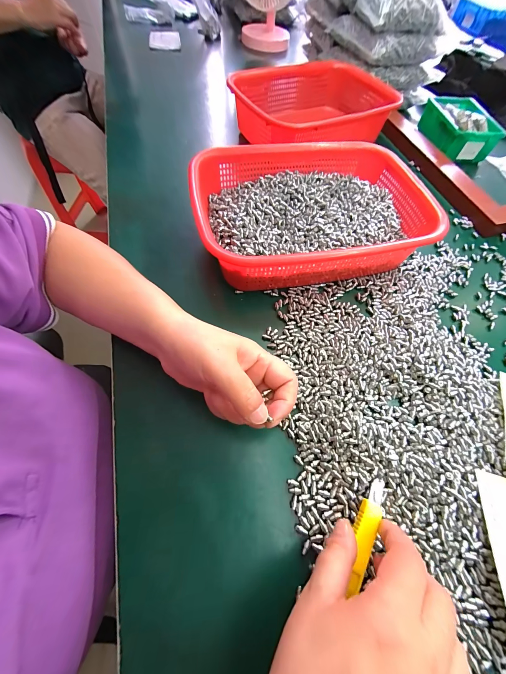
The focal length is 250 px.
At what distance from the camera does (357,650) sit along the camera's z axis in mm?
117

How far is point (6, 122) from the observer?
96.5cm

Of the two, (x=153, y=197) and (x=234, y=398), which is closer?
(x=234, y=398)

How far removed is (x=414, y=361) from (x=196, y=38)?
3.664 ft

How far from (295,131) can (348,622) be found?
1.725ft

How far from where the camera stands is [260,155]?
1.112 feet

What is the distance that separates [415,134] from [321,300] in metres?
0.52

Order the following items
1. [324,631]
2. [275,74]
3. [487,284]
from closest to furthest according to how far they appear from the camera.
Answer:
[324,631]
[487,284]
[275,74]

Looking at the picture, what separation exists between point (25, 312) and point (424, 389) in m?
0.40

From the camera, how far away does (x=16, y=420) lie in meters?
0.20

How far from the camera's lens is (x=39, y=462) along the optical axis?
0.665ft

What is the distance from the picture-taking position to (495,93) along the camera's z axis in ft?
1.92

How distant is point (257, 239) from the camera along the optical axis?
0.29 meters

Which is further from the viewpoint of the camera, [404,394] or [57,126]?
[57,126]

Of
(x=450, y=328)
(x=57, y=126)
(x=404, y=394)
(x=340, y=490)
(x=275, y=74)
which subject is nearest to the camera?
(x=340, y=490)

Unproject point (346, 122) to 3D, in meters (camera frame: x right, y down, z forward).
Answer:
(0.156, -0.351, 0.398)

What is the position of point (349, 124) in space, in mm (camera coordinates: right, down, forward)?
(164, -354, 406)

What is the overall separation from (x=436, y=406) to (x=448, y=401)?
14mm

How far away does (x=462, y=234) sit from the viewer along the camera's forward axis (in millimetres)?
379

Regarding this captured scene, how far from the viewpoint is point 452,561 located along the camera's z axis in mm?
190

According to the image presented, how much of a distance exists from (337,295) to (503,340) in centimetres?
20.6

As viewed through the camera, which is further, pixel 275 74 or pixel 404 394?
pixel 275 74

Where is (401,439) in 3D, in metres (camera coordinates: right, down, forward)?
(0.139, 0.095, 0.229)
